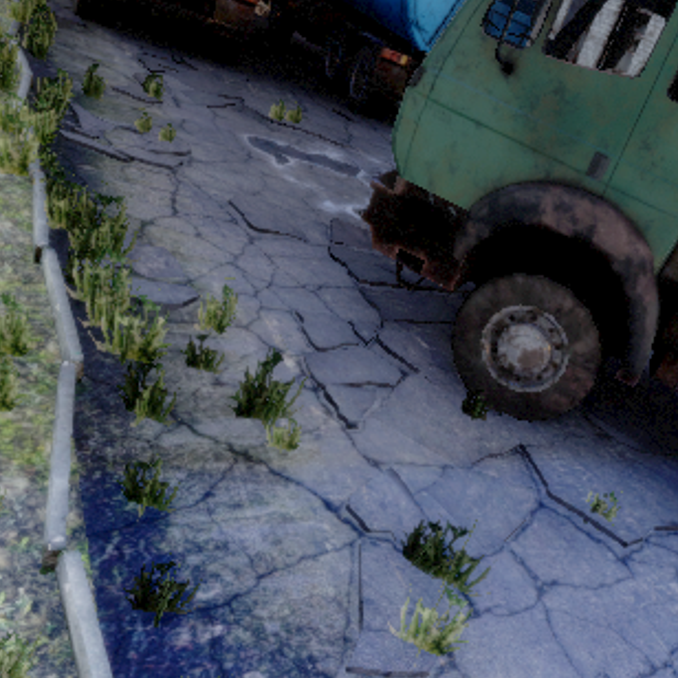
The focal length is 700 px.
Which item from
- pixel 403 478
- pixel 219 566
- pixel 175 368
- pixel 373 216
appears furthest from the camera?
pixel 373 216

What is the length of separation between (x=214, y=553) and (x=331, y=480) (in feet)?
3.18

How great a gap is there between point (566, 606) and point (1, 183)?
5.77 metres

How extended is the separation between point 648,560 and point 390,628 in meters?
2.26

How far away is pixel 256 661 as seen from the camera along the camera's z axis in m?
3.18

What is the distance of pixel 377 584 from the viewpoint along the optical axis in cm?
370

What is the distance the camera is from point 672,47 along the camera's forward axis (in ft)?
14.5

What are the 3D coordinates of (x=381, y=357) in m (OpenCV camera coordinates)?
(0.40, 0.17, 6.07)

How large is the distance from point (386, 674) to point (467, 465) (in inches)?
80.1

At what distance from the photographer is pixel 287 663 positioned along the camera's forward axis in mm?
3207

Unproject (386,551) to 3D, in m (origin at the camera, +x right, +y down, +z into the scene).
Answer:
(0.29, 1.23, 3.99)

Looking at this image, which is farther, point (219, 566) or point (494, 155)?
point (494, 155)

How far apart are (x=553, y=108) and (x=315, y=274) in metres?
3.04

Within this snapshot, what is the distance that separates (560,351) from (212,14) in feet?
36.0

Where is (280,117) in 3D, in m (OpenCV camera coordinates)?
(-0.80, -3.44, 11.77)

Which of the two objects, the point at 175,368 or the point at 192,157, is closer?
the point at 175,368

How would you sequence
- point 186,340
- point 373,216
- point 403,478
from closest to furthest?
point 403,478
point 186,340
point 373,216

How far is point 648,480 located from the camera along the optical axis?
18.1 feet

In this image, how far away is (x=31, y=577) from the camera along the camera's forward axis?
3.32m

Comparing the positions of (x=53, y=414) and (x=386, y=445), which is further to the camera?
(x=386, y=445)

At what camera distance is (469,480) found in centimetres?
475

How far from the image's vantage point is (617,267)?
4.89 metres

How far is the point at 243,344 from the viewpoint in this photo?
5592 mm
